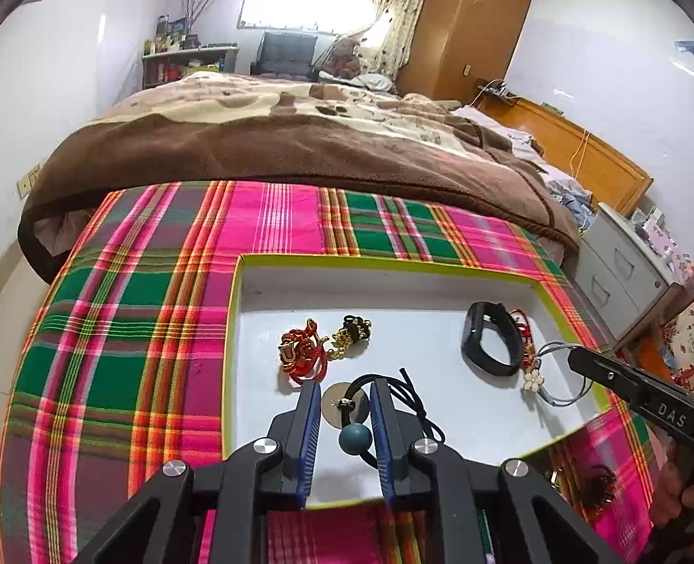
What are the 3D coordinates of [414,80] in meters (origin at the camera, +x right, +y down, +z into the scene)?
(0.550, -1.686, 2.040)

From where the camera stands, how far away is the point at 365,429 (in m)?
0.109

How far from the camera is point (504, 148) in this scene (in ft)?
3.911

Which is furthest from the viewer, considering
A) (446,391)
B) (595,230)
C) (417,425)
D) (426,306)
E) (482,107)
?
(482,107)

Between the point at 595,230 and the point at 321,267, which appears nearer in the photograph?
the point at 321,267

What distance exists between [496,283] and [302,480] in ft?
0.801

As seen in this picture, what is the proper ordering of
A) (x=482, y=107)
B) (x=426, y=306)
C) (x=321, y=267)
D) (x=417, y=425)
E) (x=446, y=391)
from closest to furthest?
(x=417, y=425) < (x=446, y=391) < (x=321, y=267) < (x=426, y=306) < (x=482, y=107)

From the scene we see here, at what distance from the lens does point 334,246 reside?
0.271 m

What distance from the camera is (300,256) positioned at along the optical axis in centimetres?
20.1

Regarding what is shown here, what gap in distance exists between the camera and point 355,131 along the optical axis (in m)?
0.772

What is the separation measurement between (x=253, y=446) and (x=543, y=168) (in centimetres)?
157.7

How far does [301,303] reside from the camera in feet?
0.688

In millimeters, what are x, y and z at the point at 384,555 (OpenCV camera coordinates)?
(19, 135, 102)

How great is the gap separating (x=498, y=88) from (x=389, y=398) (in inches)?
92.57

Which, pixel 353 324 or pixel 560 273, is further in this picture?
pixel 560 273

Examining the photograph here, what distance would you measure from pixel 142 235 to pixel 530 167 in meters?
1.368

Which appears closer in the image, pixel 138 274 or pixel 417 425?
pixel 417 425

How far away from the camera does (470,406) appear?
17.7 centimetres

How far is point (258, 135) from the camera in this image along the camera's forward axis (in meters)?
0.608

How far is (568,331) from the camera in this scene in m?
0.223

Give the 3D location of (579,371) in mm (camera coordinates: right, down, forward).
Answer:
(165, 58, 158)

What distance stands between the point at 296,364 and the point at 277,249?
11.9 centimetres

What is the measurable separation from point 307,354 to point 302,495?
0.110 meters
